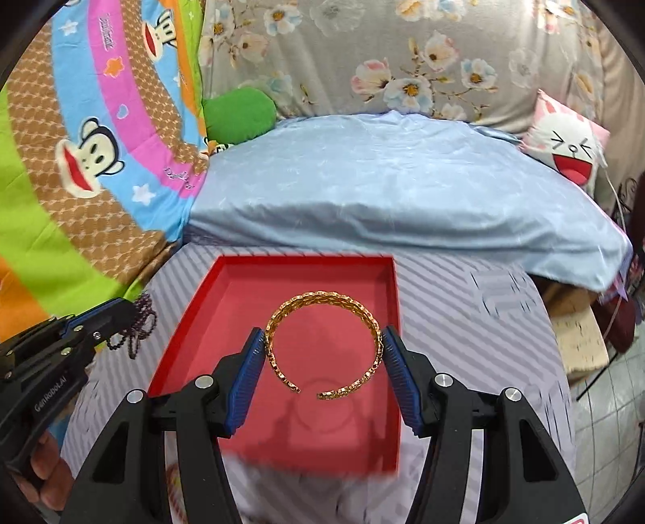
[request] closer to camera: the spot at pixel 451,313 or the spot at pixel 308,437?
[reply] the spot at pixel 308,437
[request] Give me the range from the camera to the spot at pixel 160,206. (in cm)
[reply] approx. 47.8 cm
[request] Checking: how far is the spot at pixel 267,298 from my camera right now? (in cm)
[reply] approx. 32.4 cm
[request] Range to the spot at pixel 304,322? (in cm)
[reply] approx. 29.2 cm
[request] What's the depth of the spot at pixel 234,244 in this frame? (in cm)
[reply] approx. 51.7 cm
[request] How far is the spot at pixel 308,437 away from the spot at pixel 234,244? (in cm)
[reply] approx. 42.7 cm
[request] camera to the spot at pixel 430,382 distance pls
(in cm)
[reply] approx. 7.3 cm
